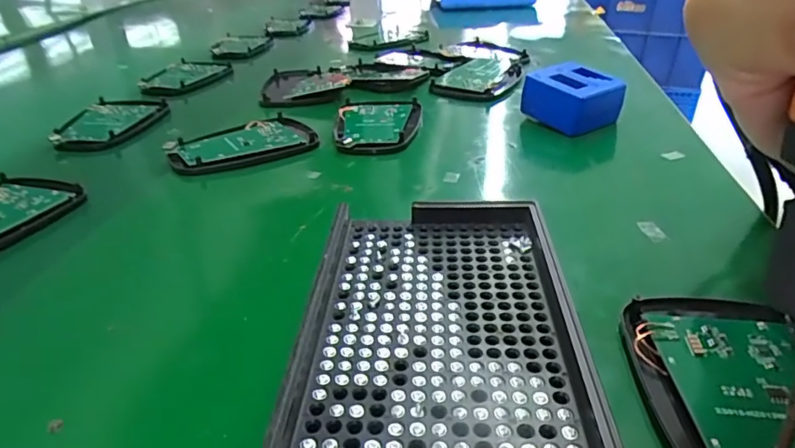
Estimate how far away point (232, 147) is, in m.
0.364
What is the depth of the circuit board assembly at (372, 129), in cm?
39.3
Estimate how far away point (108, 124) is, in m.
0.410
